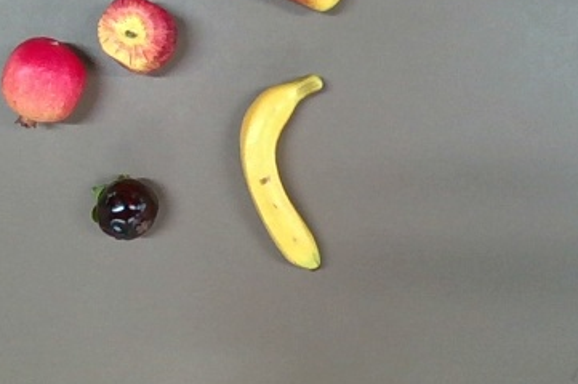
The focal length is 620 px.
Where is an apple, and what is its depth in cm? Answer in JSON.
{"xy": [136, 32], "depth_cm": 55.0}
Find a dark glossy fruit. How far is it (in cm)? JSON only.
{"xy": [125, 208], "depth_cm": 59.4}
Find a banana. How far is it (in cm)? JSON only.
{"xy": [272, 108], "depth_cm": 58.7}
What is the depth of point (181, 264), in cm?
65.3
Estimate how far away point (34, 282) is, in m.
0.663
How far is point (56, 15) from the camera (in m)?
0.613
